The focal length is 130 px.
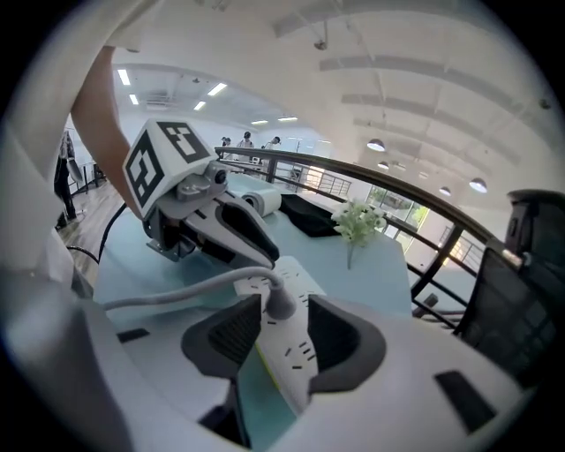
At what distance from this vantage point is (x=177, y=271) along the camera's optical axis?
0.146 metres

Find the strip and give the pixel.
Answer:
(296, 354)

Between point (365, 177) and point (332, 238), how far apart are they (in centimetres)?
57.9

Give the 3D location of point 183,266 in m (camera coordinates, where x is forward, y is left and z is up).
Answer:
(0.157, 0.142, -0.055)

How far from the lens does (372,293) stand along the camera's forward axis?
0.196 meters

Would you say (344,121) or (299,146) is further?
(299,146)

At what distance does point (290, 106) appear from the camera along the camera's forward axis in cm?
256.0

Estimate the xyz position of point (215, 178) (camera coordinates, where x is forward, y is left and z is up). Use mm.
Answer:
(138, 79, 55)

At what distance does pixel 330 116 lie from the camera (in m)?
3.426

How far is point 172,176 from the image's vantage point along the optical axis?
3.14 inches

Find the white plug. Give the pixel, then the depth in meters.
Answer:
[281,304], 0.101 meters

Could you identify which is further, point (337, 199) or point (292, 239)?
point (337, 199)

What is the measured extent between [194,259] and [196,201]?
10.2 centimetres

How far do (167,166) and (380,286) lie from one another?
34.8 cm

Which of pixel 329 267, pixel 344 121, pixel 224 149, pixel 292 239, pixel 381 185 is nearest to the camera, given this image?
pixel 329 267

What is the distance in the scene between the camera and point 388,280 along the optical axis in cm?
23.7

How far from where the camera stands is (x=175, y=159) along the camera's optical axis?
0.277 ft

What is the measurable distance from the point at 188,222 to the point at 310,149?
18.690 ft

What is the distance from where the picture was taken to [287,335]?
97 mm
